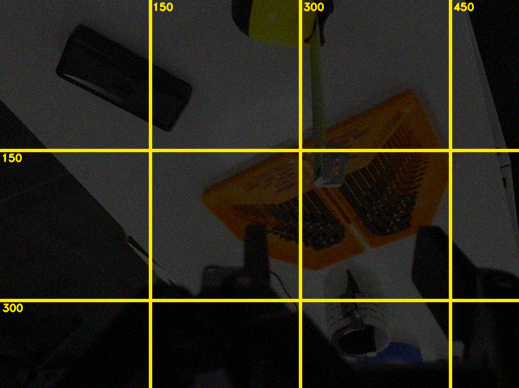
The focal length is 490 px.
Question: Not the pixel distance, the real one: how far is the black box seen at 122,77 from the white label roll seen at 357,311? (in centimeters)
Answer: Roughly 39.4 cm in a straight line.

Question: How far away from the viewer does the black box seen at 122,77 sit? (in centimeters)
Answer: Maybe 46.5 cm.

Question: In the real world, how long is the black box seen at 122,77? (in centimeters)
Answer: I'd put the black box seen at 122,77 at 12.1 cm.

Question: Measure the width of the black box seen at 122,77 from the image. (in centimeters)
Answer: My estimate is 5.3 cm.

